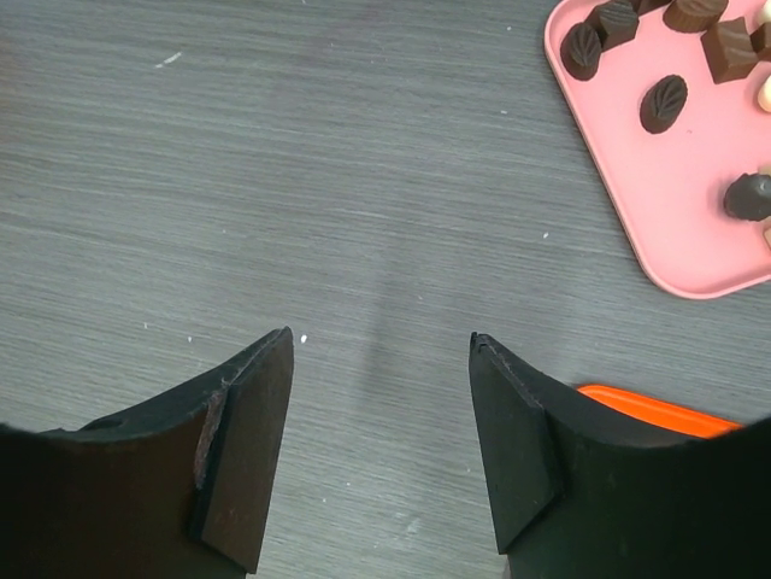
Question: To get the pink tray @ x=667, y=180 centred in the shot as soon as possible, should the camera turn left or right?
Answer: right

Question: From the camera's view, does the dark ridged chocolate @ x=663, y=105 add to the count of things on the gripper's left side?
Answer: no

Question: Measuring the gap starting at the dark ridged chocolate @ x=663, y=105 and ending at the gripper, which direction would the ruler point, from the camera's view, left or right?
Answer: left

